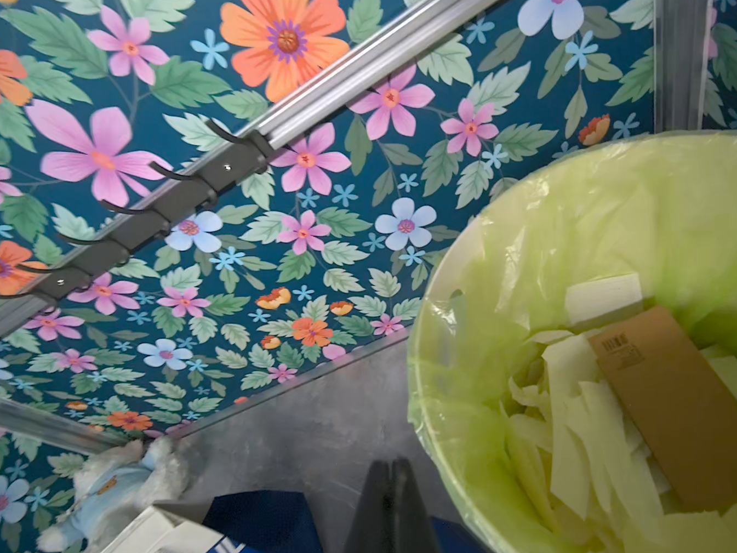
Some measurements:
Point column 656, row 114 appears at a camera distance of 41 cm.
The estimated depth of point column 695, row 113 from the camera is 38 cm.
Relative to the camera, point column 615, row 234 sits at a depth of 30 cm.
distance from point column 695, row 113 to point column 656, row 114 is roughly 4 cm
